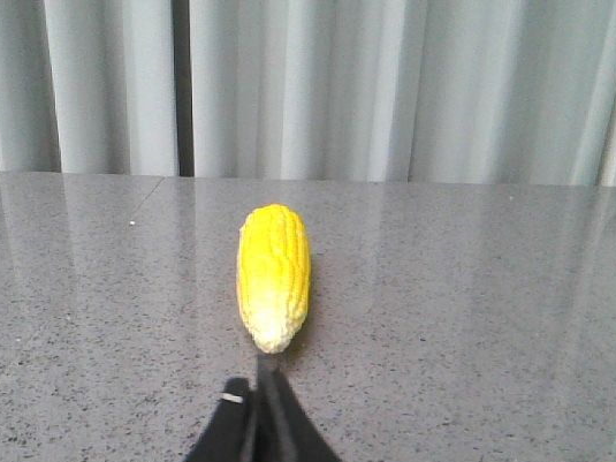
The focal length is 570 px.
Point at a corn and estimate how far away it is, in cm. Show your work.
Position in the image: (273, 262)
Edge pixels: (237, 278), (309, 278)
Span in pixels = 309 - 237 = 72 px
Physical span ~ 4.4 cm
Depth = focal length * physical span / span in pixels = 570 * 4.4 / 72 = 34.8 cm
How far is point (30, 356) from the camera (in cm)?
32.1
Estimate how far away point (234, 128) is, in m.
0.735
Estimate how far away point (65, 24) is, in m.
0.683
